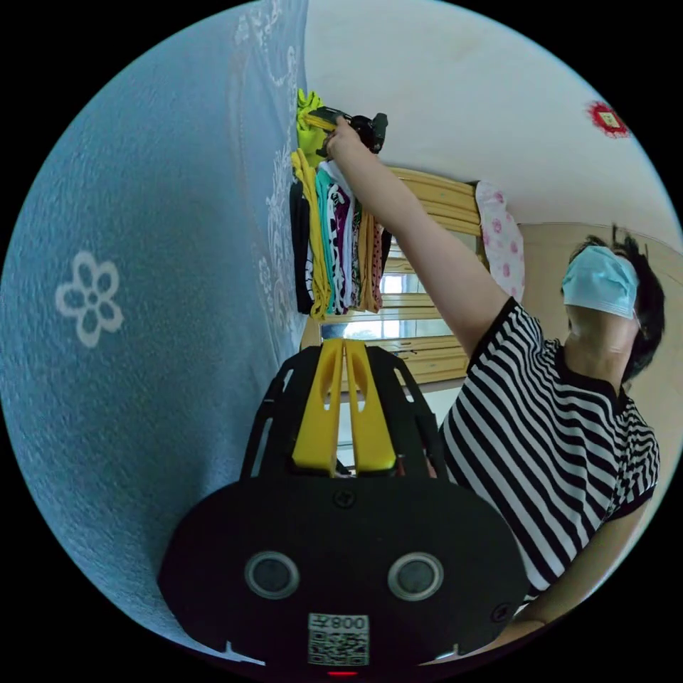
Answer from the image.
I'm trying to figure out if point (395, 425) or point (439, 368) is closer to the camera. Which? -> point (395, 425)
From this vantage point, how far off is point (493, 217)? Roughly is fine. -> 1.2 meters
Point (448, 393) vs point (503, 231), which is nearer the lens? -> point (503, 231)
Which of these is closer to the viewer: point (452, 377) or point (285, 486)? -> point (285, 486)
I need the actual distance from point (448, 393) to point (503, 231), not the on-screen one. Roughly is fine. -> 1.7 meters
